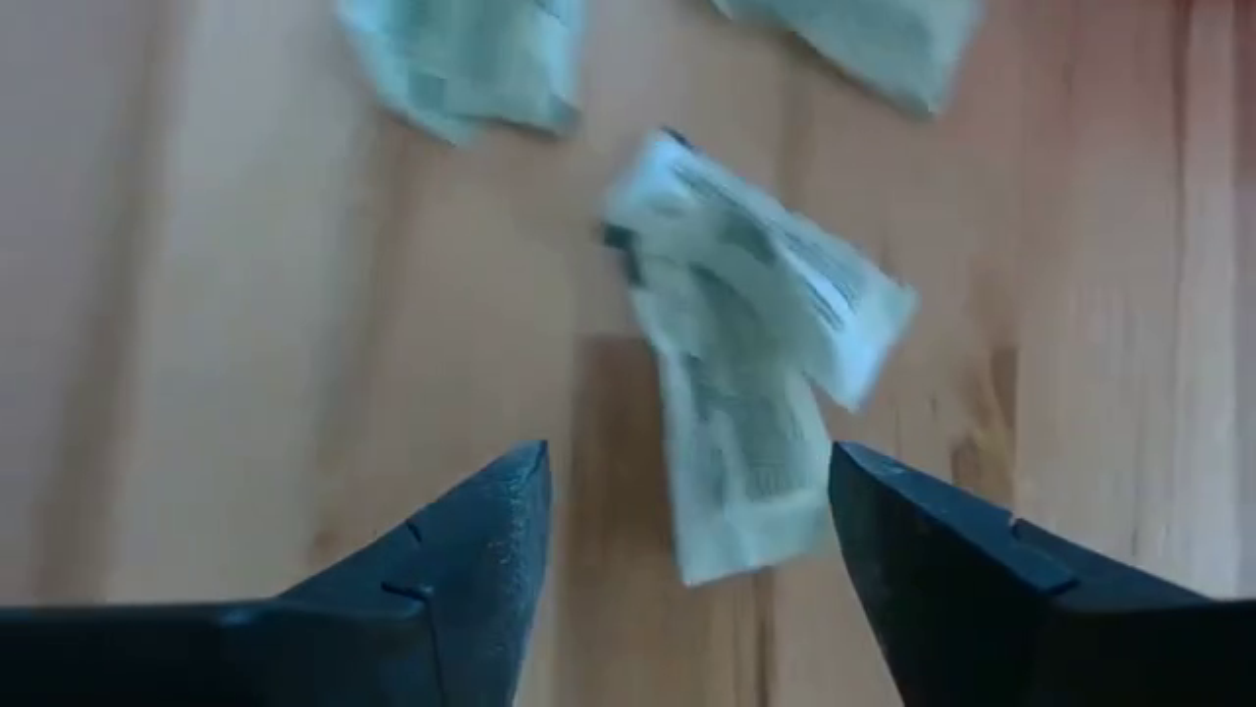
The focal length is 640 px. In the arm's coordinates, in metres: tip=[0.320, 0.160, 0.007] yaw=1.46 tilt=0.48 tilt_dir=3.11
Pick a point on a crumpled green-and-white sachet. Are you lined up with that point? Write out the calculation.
Crumpled green-and-white sachet: at (756, 376)
Where the gripper would land: (696, 461)
Error right in the picture ≈ 0.011 m
Error up in the picture ≈ 0.015 m
Picture right, in the arm's axes = (cos(yaw), sin(yaw)) = (cos(1.46), sin(1.46)) = (0.111, 0.994)
Picture up, in the arm's axes = (-sin(yaw), cos(yaw)) = (-0.994, 0.111)
Move = error right × picture right + error up × picture up = 0.011 × (0.111, 0.994) + 0.015 × (-0.994, 0.111) = (-0.014, 0.013) m
Target = tip + move = (0.320, 0.160) + (-0.014, 0.013) = (0.306, 0.173) m
Distance to move = √((-0.014)² + 0.013²) = 0.019 m
Lined up (within 0.02 m)? 0.019 < 0.02, so yes
